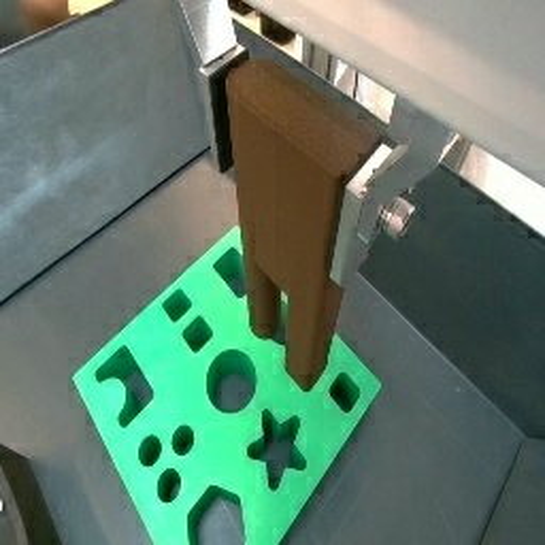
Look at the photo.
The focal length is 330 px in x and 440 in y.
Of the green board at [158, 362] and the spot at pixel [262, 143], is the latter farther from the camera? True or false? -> false
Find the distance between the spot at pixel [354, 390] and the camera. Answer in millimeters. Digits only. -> 357
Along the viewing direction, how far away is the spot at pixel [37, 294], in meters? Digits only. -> 0.452
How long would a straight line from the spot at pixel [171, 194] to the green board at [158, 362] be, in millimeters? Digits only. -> 248
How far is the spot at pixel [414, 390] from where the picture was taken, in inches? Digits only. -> 15.7
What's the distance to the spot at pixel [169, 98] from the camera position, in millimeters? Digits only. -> 541
